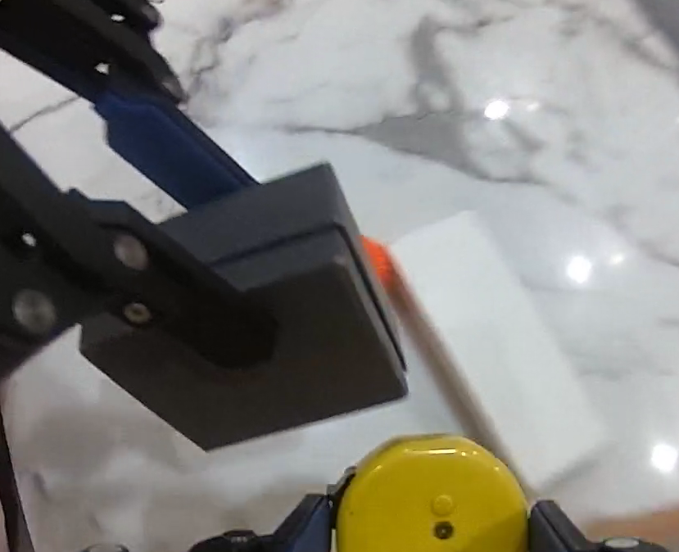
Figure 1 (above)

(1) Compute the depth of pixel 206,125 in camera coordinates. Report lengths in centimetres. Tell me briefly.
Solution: Its depth is about 40.6 cm.
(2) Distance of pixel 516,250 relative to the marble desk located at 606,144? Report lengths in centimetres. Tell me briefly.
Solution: My estimate is 14.1 cm.
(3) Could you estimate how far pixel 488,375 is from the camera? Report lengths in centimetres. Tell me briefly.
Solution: 31.0 cm, roughly.
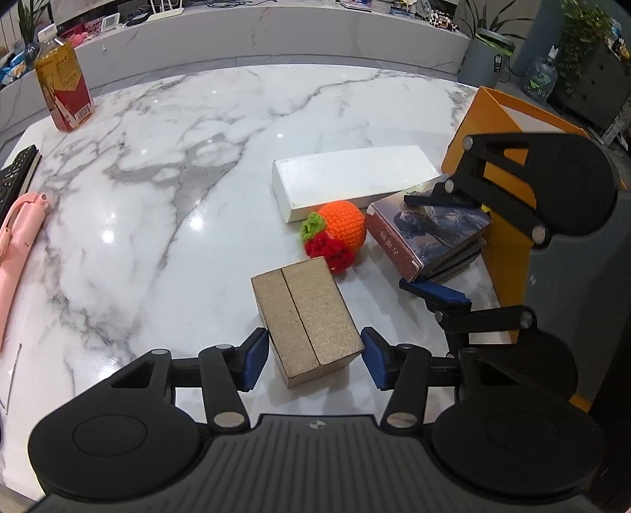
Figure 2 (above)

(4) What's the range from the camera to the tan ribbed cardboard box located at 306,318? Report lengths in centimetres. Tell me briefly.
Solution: Maybe 14.3 cm.
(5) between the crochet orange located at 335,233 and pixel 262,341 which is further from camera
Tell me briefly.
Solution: Farther: the crochet orange located at 335,233
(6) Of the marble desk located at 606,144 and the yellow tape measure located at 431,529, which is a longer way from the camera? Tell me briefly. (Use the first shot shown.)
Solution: Looks like the marble desk.
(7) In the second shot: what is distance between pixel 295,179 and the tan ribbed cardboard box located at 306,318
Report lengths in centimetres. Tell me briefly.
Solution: Around 13.8 cm.
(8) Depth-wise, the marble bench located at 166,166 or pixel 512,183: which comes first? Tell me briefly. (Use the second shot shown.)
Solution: Pixel 512,183.
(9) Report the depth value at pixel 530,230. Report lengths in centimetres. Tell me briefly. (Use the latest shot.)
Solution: 10.1 cm, roughly.
